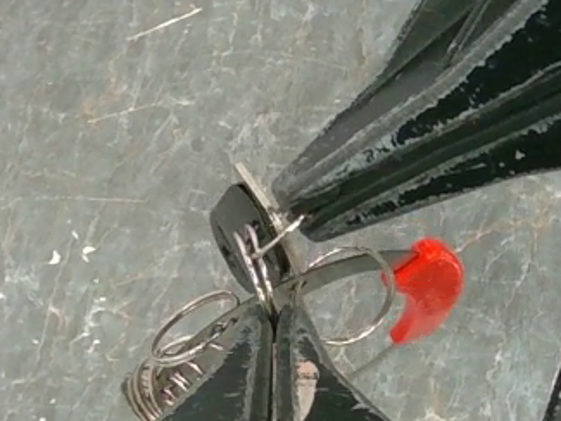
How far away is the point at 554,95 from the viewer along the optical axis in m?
0.101

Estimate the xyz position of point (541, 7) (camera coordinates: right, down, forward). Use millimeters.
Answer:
(33, -25, 94)

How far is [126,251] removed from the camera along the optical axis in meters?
0.538

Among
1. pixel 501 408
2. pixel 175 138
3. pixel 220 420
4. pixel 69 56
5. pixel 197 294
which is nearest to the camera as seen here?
pixel 220 420

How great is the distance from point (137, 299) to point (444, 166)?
0.430 m

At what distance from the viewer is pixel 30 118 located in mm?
608

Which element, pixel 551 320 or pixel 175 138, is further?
pixel 175 138

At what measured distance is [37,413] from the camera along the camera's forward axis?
1.588 feet

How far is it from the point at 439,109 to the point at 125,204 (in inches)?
18.58

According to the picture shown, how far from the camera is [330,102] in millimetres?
587

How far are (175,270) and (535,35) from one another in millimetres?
448

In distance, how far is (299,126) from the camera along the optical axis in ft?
1.894

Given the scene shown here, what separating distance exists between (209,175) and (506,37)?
0.472m

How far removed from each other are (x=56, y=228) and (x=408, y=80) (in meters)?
0.465

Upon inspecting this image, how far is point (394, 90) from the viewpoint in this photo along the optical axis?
0.130 metres

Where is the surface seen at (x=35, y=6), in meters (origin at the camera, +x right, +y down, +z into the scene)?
(-0.219, -0.183, 0.671)

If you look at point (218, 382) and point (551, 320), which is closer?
point (218, 382)

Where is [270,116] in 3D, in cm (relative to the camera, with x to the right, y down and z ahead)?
(-0.8, -7.3, 58.5)

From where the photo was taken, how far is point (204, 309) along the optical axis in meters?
0.509

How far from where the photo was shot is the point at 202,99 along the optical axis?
0.600 m

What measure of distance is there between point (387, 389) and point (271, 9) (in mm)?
340

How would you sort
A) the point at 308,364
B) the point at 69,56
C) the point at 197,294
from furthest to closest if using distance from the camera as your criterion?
1. the point at 69,56
2. the point at 197,294
3. the point at 308,364

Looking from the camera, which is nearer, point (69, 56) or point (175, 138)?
point (175, 138)
